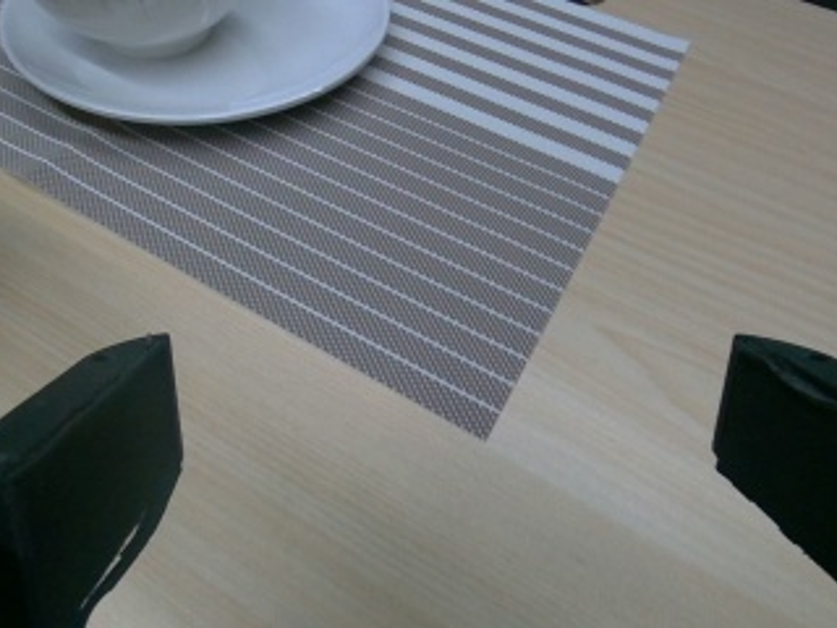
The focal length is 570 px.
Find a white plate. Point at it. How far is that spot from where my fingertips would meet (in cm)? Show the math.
Where the fingertips would meet: at (441, 346), depth ~ 11.2 cm
White plate: at (289, 45), depth ~ 30.8 cm
Ahead = object depth - fingertip depth = 30.8 - 11.2 = 19.6 cm
Right of the fingertips ~ -6.7 cm
Down from the fingertips ~ -15.2 cm
Straight-line distance = sqrt(ahead**2 + right**2 + down**2) = sqrt(19.6**2 + (-6.7)**2 + (-15.2)**2) = 25.7 cm
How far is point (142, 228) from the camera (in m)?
0.238
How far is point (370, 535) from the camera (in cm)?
17.7
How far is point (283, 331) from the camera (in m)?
0.216
